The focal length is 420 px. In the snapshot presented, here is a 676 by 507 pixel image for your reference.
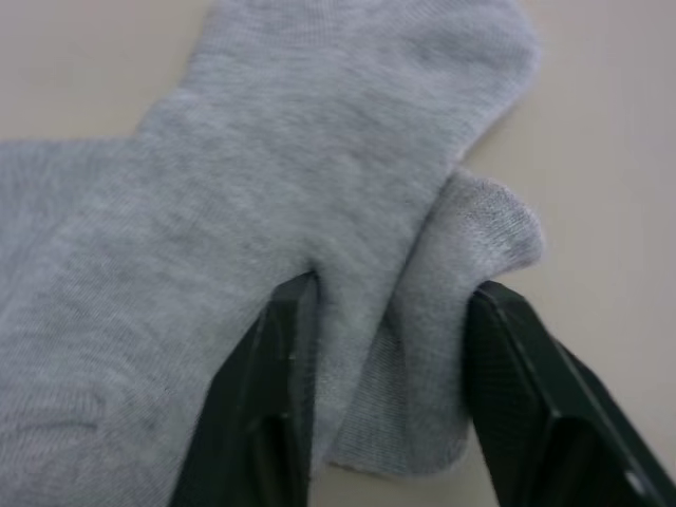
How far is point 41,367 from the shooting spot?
0.085 m

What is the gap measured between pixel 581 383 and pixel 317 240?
0.186 ft

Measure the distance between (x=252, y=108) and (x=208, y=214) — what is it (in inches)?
1.18

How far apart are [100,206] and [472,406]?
0.093m

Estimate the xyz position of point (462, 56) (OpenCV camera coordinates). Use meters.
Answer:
(0.031, -0.050, 0.105)

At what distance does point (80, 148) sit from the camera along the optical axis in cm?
10.6

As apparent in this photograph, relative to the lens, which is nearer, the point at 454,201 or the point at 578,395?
the point at 578,395

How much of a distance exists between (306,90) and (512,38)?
5.3 centimetres

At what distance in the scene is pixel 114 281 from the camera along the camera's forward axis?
0.092 meters

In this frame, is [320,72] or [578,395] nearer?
[578,395]

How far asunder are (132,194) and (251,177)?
29 millimetres

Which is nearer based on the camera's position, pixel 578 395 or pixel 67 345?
pixel 578 395

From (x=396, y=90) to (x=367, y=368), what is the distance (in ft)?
0.217

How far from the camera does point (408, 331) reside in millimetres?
83

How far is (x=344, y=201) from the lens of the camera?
0.095 meters

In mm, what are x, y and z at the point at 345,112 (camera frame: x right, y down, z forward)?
(2, -34, 101)

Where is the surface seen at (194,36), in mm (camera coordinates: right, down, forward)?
(-42, -64, 121)

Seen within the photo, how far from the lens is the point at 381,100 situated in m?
0.101

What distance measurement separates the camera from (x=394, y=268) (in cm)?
9.1

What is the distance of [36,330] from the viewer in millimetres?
89

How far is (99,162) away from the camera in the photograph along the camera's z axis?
10.4 cm
